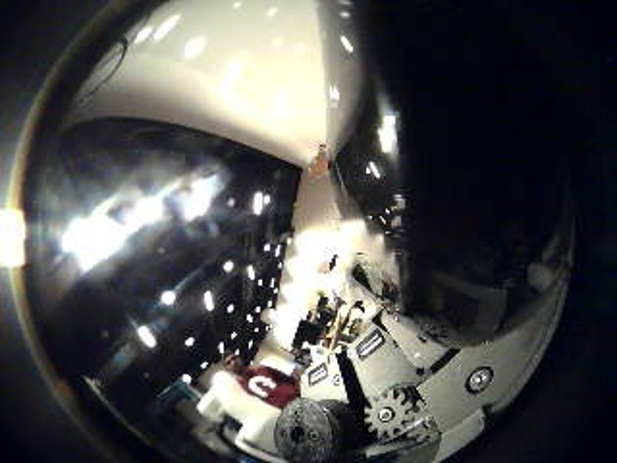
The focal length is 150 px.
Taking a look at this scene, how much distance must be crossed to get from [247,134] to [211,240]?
2543 mm

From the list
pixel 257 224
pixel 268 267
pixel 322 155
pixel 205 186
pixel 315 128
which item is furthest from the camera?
pixel 268 267

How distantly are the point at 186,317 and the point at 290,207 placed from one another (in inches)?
202.64

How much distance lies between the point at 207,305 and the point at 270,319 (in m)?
3.754

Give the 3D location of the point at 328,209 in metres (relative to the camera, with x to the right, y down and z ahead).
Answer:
(0.797, -0.713, 5.449)

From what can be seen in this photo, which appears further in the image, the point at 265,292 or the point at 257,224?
the point at 265,292

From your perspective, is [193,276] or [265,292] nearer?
[193,276]

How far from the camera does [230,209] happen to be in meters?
3.491

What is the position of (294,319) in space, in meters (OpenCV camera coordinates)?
(-0.585, 3.947, 5.719)

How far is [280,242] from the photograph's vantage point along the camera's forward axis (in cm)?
592.8

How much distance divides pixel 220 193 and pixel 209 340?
4.778m

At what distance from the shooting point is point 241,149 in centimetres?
326.3

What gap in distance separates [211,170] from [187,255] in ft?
6.402

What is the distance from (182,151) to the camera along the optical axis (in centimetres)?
200.5

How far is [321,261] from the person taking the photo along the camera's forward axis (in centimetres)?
558.2

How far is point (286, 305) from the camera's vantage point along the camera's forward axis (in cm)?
601.4

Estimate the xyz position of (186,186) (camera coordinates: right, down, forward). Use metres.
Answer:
(-2.401, -0.834, 2.302)

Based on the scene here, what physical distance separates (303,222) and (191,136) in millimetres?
4684

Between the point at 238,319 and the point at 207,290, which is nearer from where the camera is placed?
the point at 207,290

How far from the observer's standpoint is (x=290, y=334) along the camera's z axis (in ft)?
18.229

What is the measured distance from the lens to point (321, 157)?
79.88 inches

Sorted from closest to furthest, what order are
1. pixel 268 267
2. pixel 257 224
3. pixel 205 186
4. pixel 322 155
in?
pixel 322 155, pixel 205 186, pixel 257 224, pixel 268 267

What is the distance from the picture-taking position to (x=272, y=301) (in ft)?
20.878
